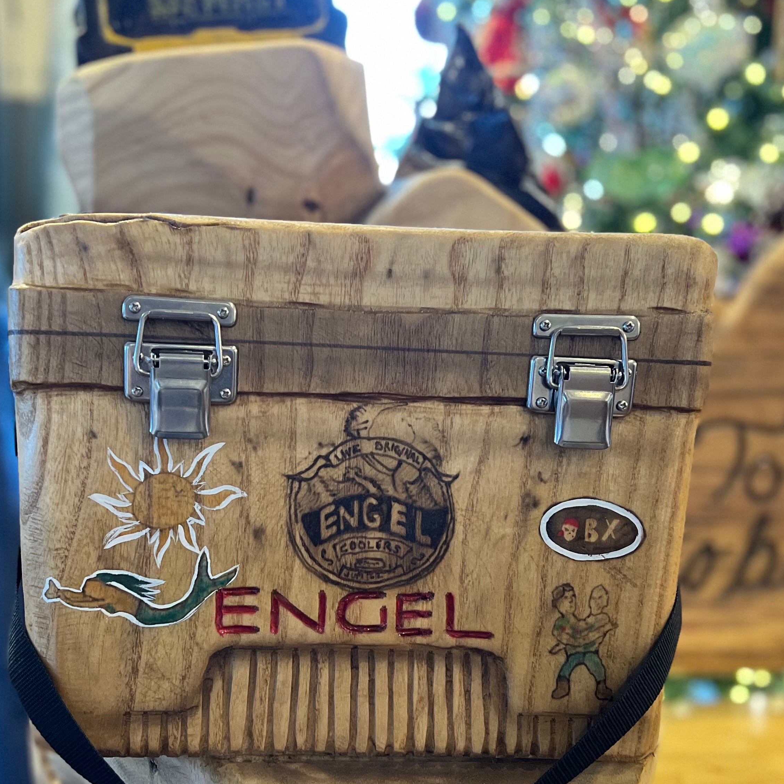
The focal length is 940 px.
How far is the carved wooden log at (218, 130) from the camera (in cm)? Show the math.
Endpoints: (58, 132), (370, 132)
Actual size ≈ 23.1 cm
Apparent size = 370 - 58 = 312 px
Depth = focal length × actual size / apparent size = 940 × 23.1 / 312 = 69.6 cm
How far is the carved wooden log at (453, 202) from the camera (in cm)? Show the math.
Endpoints: (362, 222), (545, 230)
Actual size ≈ 13.5 cm
Apparent size = √((545 - 362)² + (230 - 222)²) = 183 px
Depth = focal length × actual size / apparent size = 940 × 13.5 / 183 = 69.3 cm
